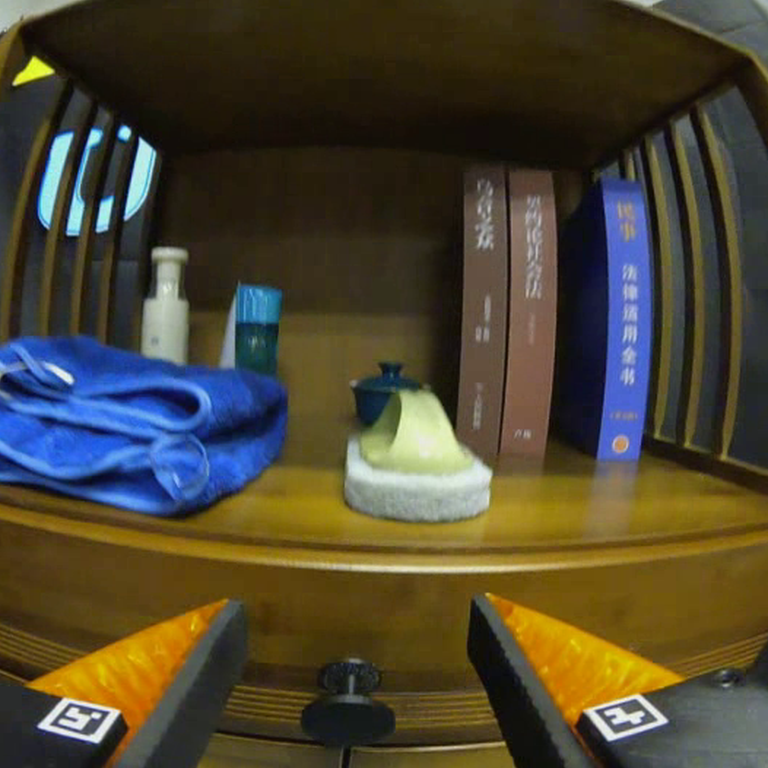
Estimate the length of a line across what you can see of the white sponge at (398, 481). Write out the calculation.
True size: about 6.9 cm
Endpoints: (344, 473), (489, 496)
Size in the image = sqrt((489 - 344)^2 + (496 - 473)^2) = 147 px
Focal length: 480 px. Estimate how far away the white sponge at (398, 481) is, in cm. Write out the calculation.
Depth = focal length * true size / size in the image = 480 * 6.9 / 147 = 22.5 cm
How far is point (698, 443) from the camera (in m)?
0.317
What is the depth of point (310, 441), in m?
0.373
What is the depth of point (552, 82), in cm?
28.4
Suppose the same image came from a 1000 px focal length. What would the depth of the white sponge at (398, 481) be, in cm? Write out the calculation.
Depth = focal length * true size / size in the image = 1000 * 6.9 / 147 = 46.9 cm
